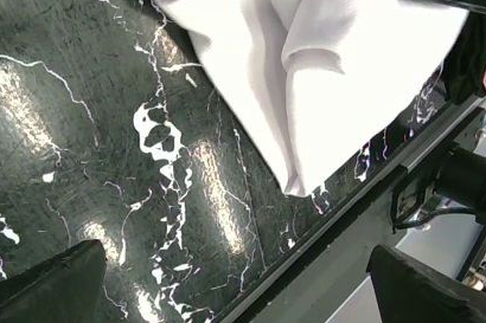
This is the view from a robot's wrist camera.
Input: Report fingertip-to-white cloth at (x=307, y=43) range. [cm] Leave out the unit.
Output: 13.9
